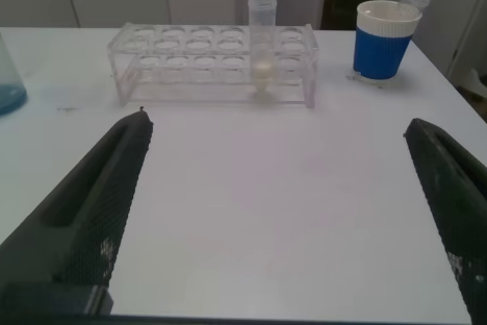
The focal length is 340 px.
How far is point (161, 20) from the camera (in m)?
1.37
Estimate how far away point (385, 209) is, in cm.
29.3
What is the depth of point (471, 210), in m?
0.09
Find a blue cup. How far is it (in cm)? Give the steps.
Location: (388, 19)
Endpoints: (384, 80), (389, 1)
Size in the image = sqrt((389 - 384)^2 + (80 - 1)^2) = 79 px
Real size ≈ 10.4 cm
Distance from the camera = focal length * real size / size in the image = 340 * 10.4 / 79 = 44.8 cm
